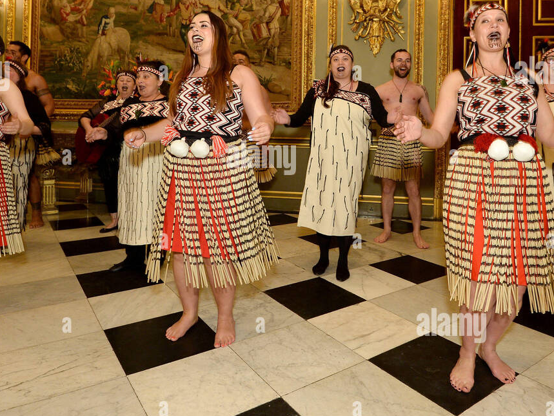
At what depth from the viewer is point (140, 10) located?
5.99 m

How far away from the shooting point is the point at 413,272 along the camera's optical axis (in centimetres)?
329

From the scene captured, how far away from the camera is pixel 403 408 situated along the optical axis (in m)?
1.65

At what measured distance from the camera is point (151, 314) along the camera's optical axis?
2.47 m

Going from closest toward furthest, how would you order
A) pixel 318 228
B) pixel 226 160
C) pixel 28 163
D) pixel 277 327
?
pixel 226 160
pixel 277 327
pixel 318 228
pixel 28 163

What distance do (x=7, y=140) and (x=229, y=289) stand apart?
1670 millimetres

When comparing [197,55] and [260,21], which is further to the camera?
[260,21]

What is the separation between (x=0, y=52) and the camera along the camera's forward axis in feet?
7.41

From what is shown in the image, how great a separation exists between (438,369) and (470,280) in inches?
20.4

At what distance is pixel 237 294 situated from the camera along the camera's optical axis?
2.78 meters

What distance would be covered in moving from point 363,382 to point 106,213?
14.9 feet

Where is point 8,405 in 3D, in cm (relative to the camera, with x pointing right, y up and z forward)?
(-102, -74, 157)

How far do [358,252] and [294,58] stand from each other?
3047 millimetres

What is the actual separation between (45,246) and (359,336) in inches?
121

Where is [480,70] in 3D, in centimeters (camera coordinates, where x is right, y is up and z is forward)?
(82, 56, 170)

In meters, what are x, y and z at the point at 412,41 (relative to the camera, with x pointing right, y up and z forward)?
(1.75, 2.16, 5.35)

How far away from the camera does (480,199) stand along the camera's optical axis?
1.65 m

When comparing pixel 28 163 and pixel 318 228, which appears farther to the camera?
pixel 28 163

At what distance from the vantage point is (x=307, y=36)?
5.56 metres

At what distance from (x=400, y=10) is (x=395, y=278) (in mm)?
3831

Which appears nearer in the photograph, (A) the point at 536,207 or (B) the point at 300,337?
(A) the point at 536,207

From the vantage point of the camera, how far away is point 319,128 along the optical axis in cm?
309

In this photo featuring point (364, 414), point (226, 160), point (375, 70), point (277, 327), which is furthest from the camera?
point (375, 70)
